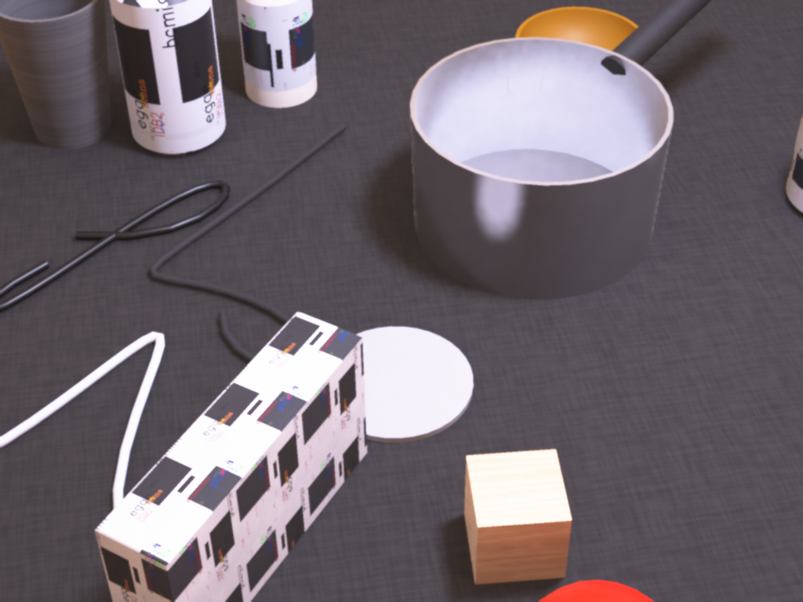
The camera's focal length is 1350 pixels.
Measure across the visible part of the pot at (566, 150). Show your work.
Real size ≈ 16.2 cm
Edge pixels: (412, 157), (667, 147)
Size in pixels = sqrt((667 - 412)^2 + (157 - 147)^2) = 255 px
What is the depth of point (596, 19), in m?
1.09
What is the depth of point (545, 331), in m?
0.86
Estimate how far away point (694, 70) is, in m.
1.08
